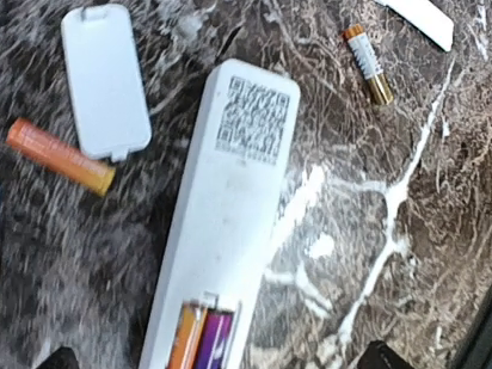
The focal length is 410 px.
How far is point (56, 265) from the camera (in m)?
0.147
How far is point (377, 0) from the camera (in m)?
0.203
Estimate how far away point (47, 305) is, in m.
0.144
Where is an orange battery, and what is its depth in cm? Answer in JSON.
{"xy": [45, 149], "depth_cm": 14.1}
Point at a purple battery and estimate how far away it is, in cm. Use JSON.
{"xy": [217, 324], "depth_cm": 14.3}
